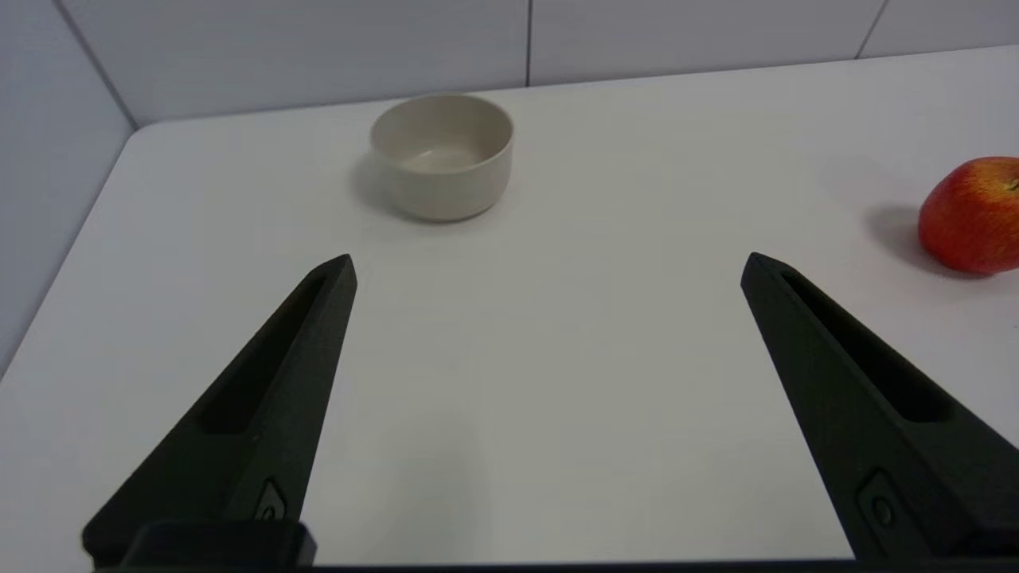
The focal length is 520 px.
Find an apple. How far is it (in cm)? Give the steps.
Location: (973, 216)
Edges: (968, 161), (968, 274)
Size in the image = 274 - 161 = 113 px
True size ≈ 8.0 cm
Distance = focal length · true size / size in the image = 520 · 8.0 / 113 = 36.8 cm
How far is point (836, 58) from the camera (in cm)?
60.4
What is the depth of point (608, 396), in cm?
30.9
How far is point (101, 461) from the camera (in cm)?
28.0
